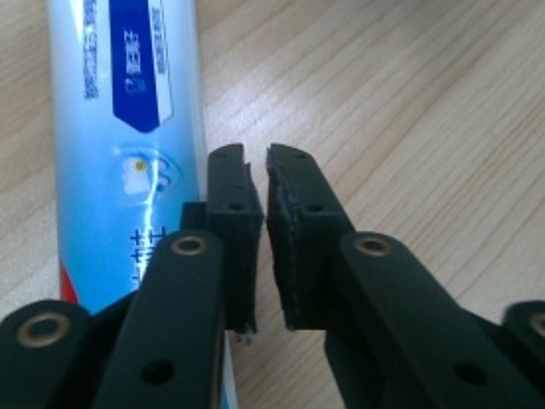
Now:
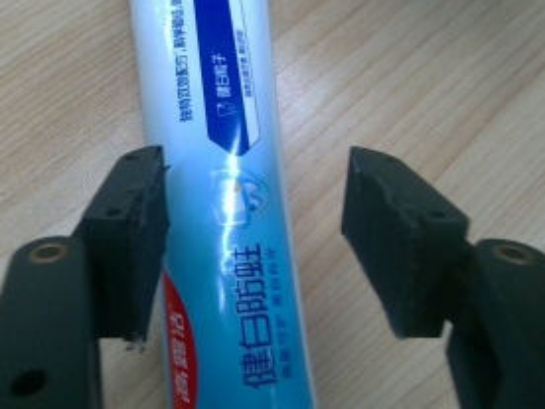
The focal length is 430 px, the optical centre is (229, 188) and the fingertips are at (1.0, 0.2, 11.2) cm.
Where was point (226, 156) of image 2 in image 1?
[132, 132]
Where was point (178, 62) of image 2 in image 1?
[87, 39]
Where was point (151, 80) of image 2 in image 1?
[58, 58]
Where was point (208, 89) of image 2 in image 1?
[117, 66]
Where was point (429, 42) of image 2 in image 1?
[364, 34]
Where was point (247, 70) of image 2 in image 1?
[162, 47]
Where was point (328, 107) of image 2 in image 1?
[262, 96]
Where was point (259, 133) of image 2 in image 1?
[172, 110]
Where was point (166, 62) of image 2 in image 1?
[75, 40]
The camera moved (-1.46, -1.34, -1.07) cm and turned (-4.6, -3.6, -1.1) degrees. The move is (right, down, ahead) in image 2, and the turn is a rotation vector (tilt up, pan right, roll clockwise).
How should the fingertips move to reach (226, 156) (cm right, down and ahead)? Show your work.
Match in image 1: (132, 132)
Lens distortion: small
With the camera's turn undone = (132, 132) rotated by (4.6, 3.6, 1.1) degrees = (160, 96)
Shift in x = 160 - 226 = -66 px
Pixels from centre = 160 - 229 = -69 px
Depth = (focal length × move right - pixels from centre × move ahead) / shift = (430 × (-1.46) - (-69) × (-1.07)) / (-66) = (-627.8 - 73.83) / (-66) = -701.63 / (-66) = 10.6 cm
Right of the camera = (x - centre x) × depth / focal length = (226 - 229) × 10.6 / 430 = -0.1 cm
Down from the camera = (y - centre y) × depth / focal length = (156 - 188) × 10.6 / 430 = -0.8 cm
From the fingertips = (right, down, depth) - fingertips = (-0.1, -0.8, 10.6) - (1.0, 0.2, 11.2) = (-1.1, -1.0, -0.6) cm
Between the fingers? maybe
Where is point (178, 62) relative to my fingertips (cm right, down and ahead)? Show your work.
Match in image 1: (87, 39)
Lens distortion: small
With the camera's turn undone = (87, 39) rotated by (4.6, 3.6, 1.1) degrees = (116, 0)
Shift in x = 116 - 178 = -62 px
Pixels from centre = 116 - 229 = -113 px
Depth = (focal length × move right - pixels from centre × move ahead) / shift = (430 × (-1.46) - (-113) × (-1.07)) / (-62) = (-627.8 - 120.91) / (-62) = -748.71 / (-62) = 12.1 cm
Right of the camera = (x - centre x) × depth / focal length = (178 - 229) × 12.1 / 430 = -1.4 cm
Down from the camera = (y - centre y) × depth / focal length = (62 - 188) × 12.1 / 430 = -3.5 cm
From the fingertips = (right, down, depth) - fingertips = (-1.4, -3.5, 12.1) - (1.0, 0.2, 11.2) = (-2.4, -3.7, 0.9) cm
Between the fingers? no
